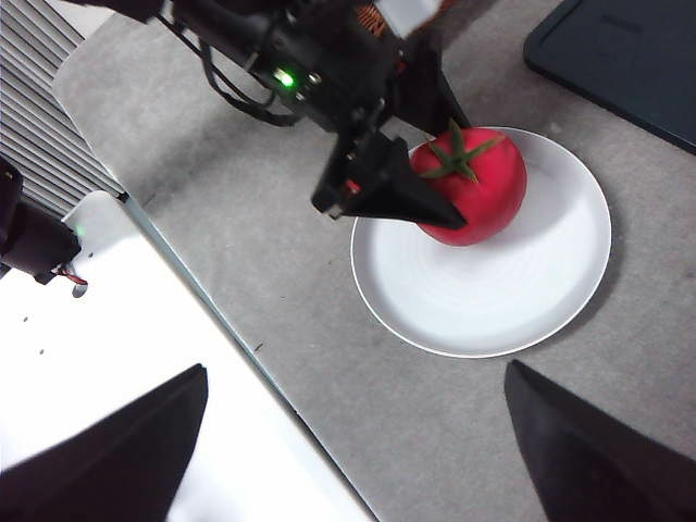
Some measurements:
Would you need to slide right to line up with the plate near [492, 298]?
Yep
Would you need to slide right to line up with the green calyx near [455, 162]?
Yep
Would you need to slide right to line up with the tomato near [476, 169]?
Yep
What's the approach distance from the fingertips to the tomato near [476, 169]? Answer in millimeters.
About 208 millimeters
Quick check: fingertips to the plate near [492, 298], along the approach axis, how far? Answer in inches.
About 8.4 inches
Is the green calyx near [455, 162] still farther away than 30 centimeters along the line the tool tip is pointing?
Nope
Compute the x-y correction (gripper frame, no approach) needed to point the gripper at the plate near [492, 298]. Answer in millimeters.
96 millimeters right, then 81 millimeters down
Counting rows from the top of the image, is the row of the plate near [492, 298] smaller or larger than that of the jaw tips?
Smaller
